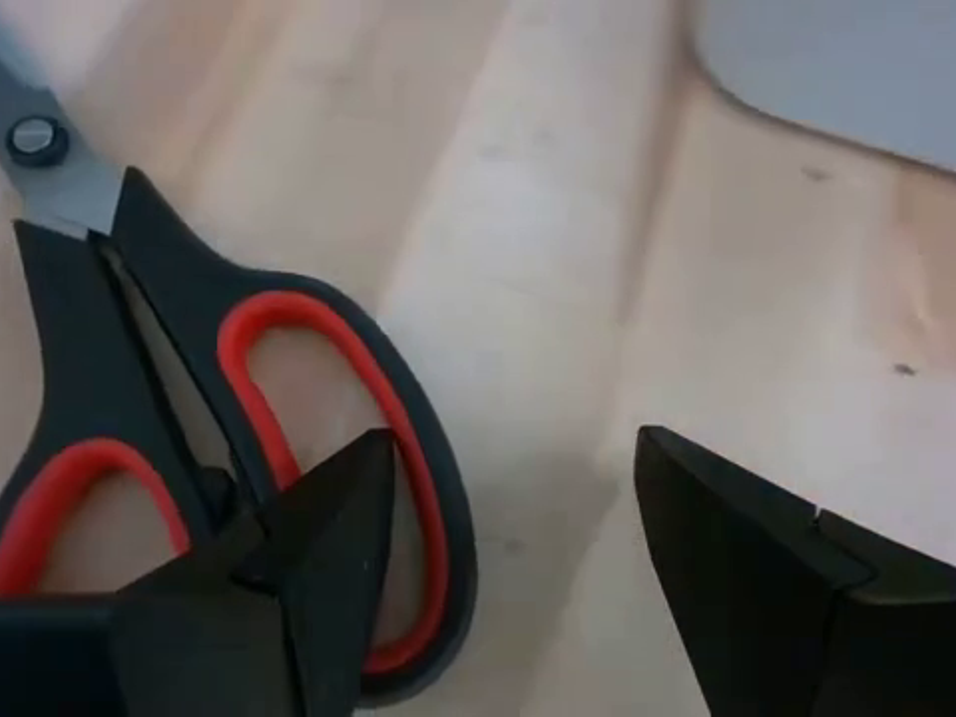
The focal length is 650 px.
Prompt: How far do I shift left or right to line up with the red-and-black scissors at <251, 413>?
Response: 0.045 m left.

